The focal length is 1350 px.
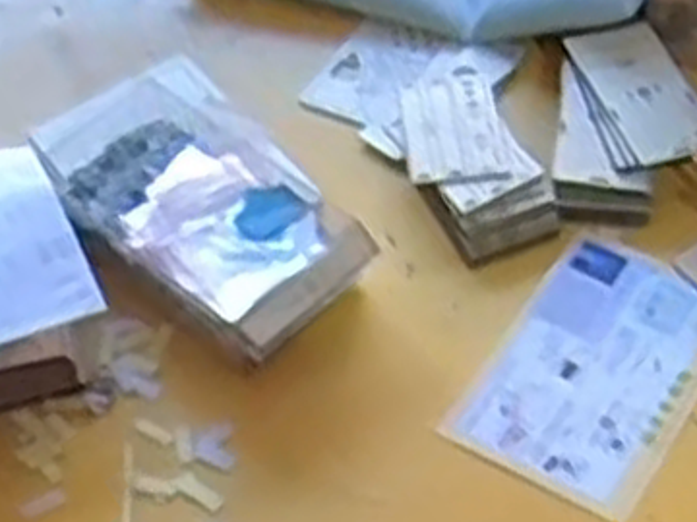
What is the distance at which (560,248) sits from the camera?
0.998 m

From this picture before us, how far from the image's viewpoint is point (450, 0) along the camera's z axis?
3.909ft

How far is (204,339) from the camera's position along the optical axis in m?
0.954

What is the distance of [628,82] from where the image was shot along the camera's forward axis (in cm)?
106.6

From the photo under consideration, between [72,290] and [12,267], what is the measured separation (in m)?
0.042

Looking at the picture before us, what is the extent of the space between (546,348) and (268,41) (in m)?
0.412

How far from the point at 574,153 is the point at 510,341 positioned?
0.585 feet

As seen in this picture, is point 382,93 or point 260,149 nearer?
point 260,149

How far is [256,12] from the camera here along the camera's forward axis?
3.951 ft

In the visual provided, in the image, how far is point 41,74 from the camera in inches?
46.47

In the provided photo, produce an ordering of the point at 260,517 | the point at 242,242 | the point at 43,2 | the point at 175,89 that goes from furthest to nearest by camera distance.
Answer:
1. the point at 43,2
2. the point at 175,89
3. the point at 242,242
4. the point at 260,517

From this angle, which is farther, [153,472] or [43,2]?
[43,2]

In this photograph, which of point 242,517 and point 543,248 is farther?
point 543,248

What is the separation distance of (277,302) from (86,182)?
0.202 metres

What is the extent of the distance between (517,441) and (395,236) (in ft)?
0.659

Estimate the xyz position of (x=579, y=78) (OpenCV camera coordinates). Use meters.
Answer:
(0.186, -0.147, 1.072)

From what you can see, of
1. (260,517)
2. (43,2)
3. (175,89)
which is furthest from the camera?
(43,2)

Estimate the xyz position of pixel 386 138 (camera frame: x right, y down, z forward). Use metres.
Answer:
(0.030, -0.096, 1.051)

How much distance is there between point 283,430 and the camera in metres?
0.902

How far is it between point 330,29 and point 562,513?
0.518 metres

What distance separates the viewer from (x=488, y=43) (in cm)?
114.8

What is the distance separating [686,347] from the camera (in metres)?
0.922

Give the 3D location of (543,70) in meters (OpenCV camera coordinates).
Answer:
(0.165, -0.162, 1.135)
